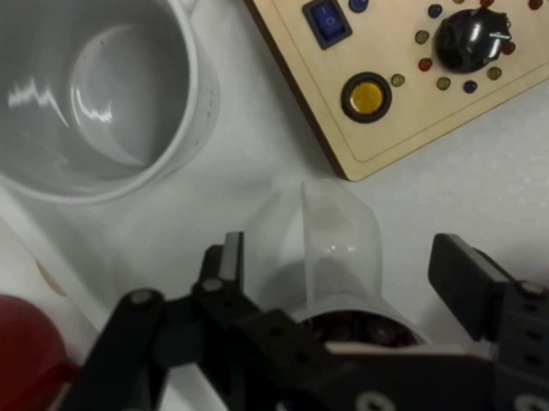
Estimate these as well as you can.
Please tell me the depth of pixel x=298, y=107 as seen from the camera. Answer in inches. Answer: 8.8 in
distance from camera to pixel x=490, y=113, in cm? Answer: 22.8 cm
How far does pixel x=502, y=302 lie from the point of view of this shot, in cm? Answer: 11.3 cm
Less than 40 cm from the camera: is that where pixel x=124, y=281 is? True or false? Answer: True
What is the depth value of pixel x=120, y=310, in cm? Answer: 10.6 cm
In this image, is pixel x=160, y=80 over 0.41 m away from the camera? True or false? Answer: False
